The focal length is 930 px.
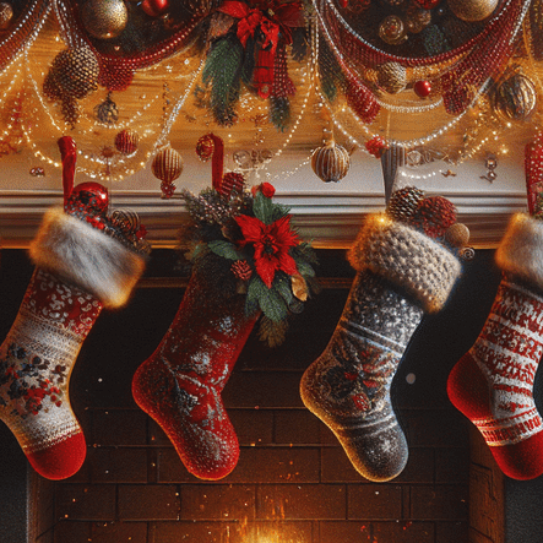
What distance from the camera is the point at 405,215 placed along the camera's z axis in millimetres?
2536

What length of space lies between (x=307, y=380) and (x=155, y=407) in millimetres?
433

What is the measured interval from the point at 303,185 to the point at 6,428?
3.65 ft

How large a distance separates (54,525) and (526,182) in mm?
1820

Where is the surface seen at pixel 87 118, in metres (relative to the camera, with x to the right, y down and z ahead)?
(-0.54, -0.45, 2.77)

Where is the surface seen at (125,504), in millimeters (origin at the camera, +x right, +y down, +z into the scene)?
(-480, 766, 3002)

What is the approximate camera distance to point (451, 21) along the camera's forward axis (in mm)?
2525

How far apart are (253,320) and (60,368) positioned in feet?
1.76

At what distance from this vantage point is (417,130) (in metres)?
2.82

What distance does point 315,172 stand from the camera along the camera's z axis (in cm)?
264

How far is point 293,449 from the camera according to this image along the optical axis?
9.94ft

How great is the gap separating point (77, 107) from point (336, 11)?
0.76 meters

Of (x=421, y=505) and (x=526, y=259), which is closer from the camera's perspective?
(x=526, y=259)

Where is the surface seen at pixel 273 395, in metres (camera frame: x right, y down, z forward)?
(0.01, 0.41, 3.03)

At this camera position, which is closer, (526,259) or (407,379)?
(526,259)

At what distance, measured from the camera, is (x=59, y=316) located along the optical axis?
97.9 inches

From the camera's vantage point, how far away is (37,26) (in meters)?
2.44

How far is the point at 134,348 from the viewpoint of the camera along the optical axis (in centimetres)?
296

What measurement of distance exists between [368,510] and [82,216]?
136 cm

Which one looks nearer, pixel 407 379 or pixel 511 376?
pixel 511 376

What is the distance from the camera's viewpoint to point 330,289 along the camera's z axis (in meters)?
2.94
